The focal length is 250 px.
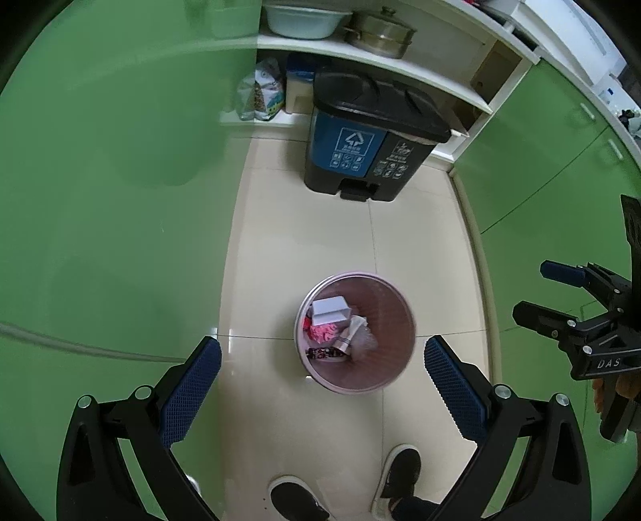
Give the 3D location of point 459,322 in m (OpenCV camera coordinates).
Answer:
(0.490, 0.182, 0.773)

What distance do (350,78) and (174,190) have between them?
2.042 feet

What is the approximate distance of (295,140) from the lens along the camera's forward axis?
3.023 feet

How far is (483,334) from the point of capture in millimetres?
779

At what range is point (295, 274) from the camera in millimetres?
721

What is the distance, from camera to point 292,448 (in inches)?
21.33

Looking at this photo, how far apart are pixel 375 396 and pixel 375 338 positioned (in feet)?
0.76

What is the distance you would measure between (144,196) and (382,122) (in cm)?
55.5

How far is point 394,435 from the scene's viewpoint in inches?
23.58

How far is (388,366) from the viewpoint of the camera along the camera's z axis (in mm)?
425

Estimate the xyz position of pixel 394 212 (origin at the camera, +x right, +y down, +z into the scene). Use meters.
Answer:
(0.269, -0.223, 0.881)

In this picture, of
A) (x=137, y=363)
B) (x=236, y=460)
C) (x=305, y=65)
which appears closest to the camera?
(x=137, y=363)

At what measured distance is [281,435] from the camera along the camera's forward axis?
0.55 m

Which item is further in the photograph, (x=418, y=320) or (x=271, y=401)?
(x=418, y=320)

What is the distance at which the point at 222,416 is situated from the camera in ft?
1.77

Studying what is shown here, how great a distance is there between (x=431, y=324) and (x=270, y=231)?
60.5 centimetres

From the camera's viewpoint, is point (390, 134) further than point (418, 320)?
No
